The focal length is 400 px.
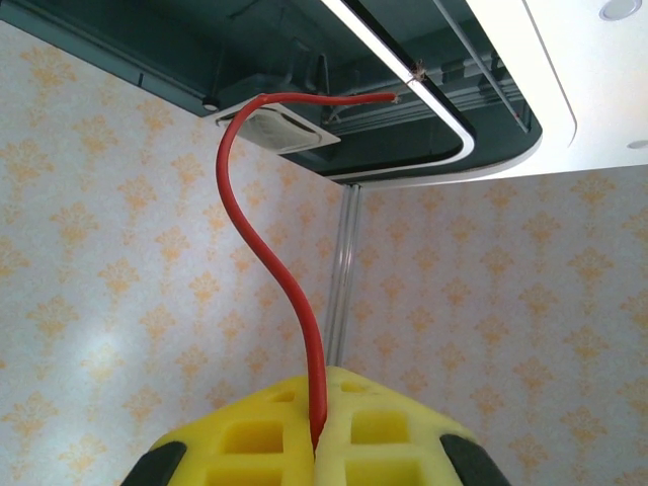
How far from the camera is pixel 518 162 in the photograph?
314.4cm

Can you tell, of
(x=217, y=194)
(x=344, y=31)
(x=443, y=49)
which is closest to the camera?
(x=217, y=194)

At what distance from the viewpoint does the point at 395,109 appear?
3338 mm

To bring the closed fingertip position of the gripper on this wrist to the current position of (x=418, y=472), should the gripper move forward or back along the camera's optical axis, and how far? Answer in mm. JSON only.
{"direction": "back", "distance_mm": 36}

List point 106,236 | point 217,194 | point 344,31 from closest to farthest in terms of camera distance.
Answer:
point 106,236, point 217,194, point 344,31

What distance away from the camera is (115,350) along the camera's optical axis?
0.571 meters

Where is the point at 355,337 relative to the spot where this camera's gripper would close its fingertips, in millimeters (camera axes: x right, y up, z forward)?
(81, -175, 797)

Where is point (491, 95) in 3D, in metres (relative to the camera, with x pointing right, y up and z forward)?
(1.295, 1.113, 2.970)

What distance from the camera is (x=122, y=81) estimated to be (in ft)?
1.853

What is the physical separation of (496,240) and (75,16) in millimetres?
3265

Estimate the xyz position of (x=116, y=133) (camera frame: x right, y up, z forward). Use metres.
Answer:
(-0.288, 0.158, 0.564)

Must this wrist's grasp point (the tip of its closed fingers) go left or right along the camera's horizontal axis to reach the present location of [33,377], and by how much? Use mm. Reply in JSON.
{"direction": "left", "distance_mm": 360}

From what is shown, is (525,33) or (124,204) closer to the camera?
(124,204)

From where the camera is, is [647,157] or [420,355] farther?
[647,157]

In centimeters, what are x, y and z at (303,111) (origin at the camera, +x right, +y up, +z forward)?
(-13.0, 108.7, 327.2)

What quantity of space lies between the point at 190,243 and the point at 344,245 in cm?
38.1

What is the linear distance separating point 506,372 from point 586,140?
2806mm

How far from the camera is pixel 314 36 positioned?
3280 millimetres

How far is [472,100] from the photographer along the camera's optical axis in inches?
121.36

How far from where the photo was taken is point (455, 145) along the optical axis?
329.0 centimetres

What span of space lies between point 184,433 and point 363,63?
3.474 m

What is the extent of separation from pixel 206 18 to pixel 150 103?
3.117 meters

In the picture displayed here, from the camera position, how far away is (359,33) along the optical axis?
1958 mm

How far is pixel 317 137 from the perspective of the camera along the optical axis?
3491 mm

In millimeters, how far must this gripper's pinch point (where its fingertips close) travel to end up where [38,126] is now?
565

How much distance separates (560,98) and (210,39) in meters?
2.807

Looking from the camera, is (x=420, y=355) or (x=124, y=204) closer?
(x=124, y=204)
